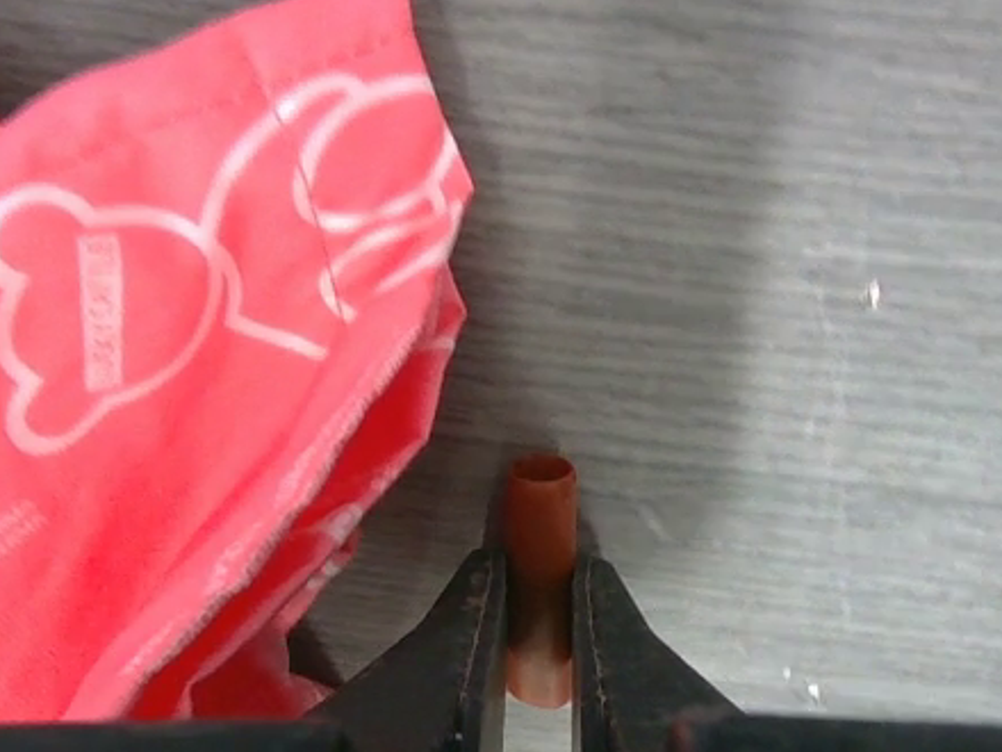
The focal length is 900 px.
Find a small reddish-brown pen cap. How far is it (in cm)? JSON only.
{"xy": [540, 502], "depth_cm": 13.5}
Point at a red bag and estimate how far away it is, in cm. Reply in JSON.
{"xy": [92, 354], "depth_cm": 9.8}
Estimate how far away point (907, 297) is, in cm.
12.5
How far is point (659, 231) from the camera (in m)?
0.123
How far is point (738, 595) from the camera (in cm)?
14.9
